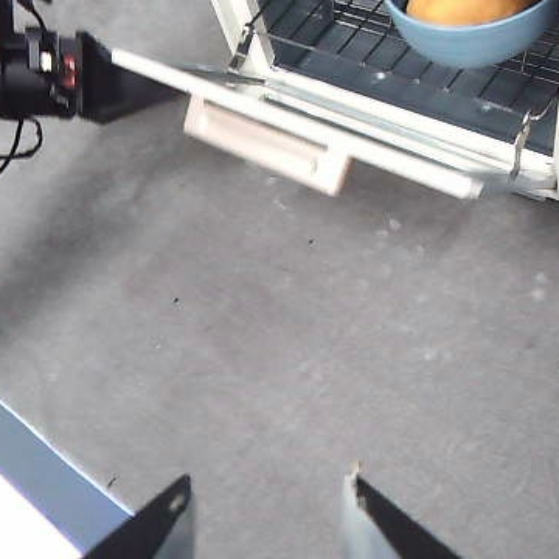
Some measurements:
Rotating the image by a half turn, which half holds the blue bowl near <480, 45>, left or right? Left
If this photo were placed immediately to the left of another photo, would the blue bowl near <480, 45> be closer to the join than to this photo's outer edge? Yes
